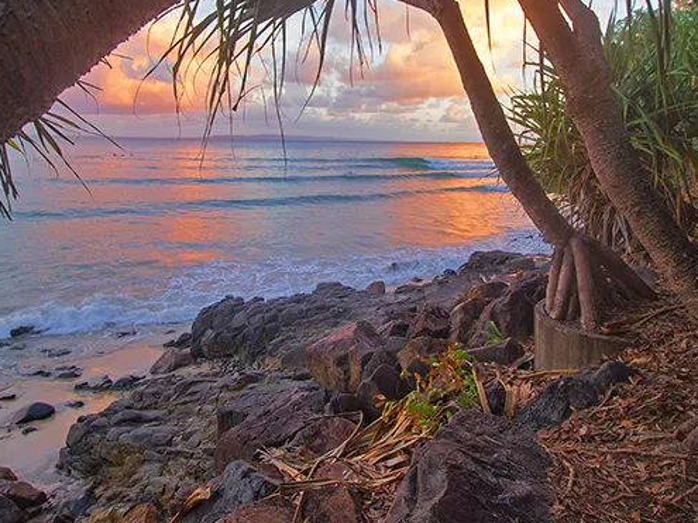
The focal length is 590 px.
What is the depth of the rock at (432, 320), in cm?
481.2
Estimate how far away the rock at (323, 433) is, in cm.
320.3
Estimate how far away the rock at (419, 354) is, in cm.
393.0
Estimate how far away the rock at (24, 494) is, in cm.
402.0
